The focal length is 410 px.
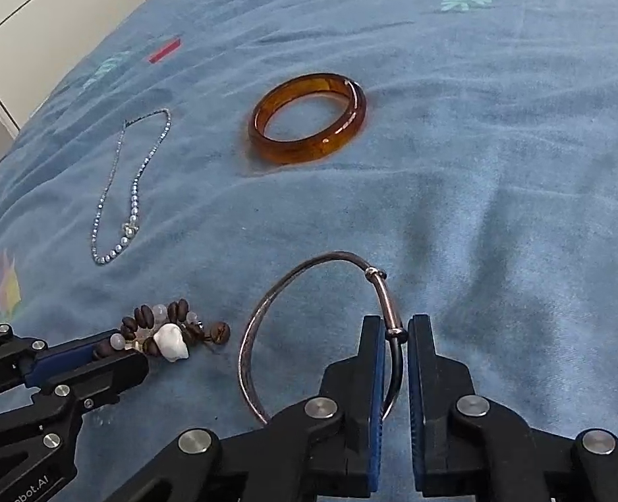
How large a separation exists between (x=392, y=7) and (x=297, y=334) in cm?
30.0

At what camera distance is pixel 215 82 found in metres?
0.322

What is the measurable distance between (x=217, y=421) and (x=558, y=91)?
24.6cm

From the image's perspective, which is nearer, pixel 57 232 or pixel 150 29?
pixel 57 232

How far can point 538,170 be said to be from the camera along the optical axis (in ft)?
0.536

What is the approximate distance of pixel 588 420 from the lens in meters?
0.101

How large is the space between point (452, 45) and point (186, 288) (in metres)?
0.233

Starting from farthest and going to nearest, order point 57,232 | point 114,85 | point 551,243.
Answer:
point 114,85 > point 57,232 > point 551,243

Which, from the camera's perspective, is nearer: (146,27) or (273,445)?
(273,445)

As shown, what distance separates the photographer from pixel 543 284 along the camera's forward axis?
13.1cm

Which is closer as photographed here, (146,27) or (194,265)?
(194,265)

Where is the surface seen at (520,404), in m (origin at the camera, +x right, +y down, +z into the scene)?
(0.066, 0.052, 0.113)

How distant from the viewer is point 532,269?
0.135 meters

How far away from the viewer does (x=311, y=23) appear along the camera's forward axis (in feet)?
1.095

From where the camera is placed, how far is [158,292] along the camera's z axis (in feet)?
0.689

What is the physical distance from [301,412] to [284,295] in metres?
0.103

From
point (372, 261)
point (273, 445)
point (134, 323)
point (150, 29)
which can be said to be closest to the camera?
point (273, 445)

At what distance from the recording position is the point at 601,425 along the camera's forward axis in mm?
98

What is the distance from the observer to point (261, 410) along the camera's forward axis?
0.153 m

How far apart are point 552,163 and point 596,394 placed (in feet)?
0.365

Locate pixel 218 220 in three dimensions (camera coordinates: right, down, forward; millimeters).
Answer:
(-50, -16, 220)

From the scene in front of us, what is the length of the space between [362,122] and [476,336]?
0.473 feet

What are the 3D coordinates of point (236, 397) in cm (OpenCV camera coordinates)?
(-3.2, 6.1, 16.1)
